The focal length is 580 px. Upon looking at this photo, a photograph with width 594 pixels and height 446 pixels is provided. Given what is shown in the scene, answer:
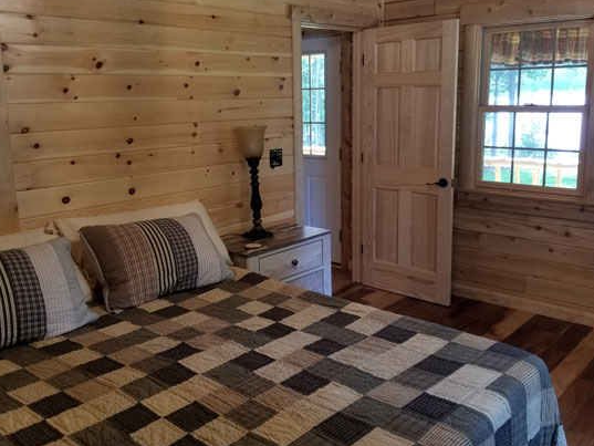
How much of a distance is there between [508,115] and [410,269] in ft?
4.14

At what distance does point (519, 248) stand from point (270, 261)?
188 cm

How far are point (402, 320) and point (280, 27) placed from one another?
6.90 ft

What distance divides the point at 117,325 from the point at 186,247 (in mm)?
485

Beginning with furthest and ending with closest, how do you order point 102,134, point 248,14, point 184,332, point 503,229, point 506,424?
1. point 503,229
2. point 248,14
3. point 102,134
4. point 184,332
5. point 506,424

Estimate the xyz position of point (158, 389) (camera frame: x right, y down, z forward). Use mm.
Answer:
(-419, 502, 1760)

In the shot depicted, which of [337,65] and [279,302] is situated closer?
[279,302]

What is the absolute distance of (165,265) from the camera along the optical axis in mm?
2495

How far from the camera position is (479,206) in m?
4.15

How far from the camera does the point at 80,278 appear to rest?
2.41 metres

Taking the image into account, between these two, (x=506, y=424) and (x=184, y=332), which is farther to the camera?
(x=184, y=332)

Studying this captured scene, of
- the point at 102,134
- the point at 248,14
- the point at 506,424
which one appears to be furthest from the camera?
the point at 248,14

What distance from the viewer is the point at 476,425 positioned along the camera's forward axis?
1.58 m

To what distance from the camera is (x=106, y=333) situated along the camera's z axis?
7.15ft

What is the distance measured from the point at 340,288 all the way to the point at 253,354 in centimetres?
259

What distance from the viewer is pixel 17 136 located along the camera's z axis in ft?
8.13

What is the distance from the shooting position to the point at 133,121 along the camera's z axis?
9.49 ft

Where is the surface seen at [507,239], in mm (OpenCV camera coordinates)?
(1454, 114, 4074)

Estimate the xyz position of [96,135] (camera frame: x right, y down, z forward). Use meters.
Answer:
(-0.96, -0.42, 2.76)

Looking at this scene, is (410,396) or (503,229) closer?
(410,396)

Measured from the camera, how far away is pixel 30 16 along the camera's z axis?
8.06 feet

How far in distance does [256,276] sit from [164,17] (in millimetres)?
1401

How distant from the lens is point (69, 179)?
8.80 feet
